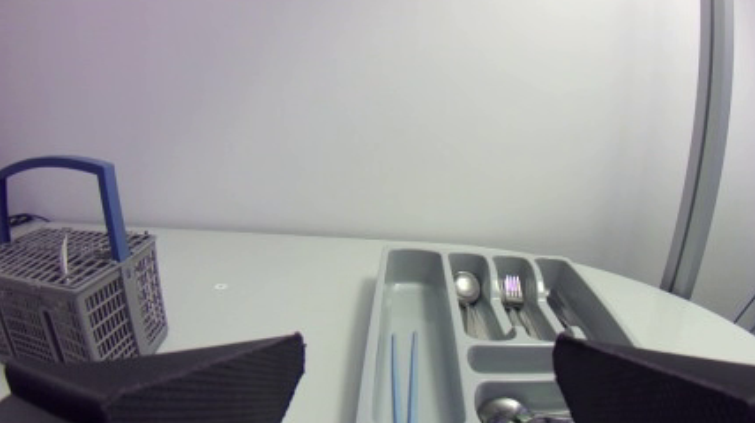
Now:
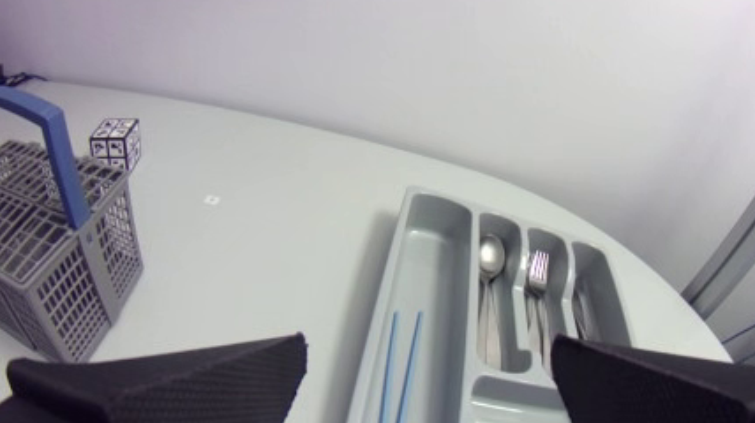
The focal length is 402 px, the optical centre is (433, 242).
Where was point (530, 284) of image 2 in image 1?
[507, 299]
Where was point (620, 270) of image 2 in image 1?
[591, 282]
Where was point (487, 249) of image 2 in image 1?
[462, 281]
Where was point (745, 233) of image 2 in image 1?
[690, 208]
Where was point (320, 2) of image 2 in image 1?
[284, 126]
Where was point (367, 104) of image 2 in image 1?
[339, 207]
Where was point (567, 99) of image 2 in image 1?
[503, 160]
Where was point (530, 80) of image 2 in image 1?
[467, 152]
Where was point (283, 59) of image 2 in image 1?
[261, 180]
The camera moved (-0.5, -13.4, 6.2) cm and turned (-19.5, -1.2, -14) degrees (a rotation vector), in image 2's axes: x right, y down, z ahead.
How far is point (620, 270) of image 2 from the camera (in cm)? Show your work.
Same point in image 1: (591, 282)
Lens distortion: too large to triangulate
Estimated depth ≈ 60.5 cm
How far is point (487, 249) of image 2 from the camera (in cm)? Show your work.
Same point in image 1: (462, 281)
Lens distortion: small
Corrected for the turn = (462, 281) rotated by (19.5, 1.2, 14) degrees = (478, 151)
Shift in y = 151 - 249 = -98 px
Pixels from centre = 151 - 242 = -91 px
Depth = (focal length · move down - pixels from centre · move ahead) / shift = (402 · (-13.4) - (-91) · 6.2) / (-98) = (-5386.8 - (-564.2)) / (-98) = -4822.6 / (-98) = 49.2 cm
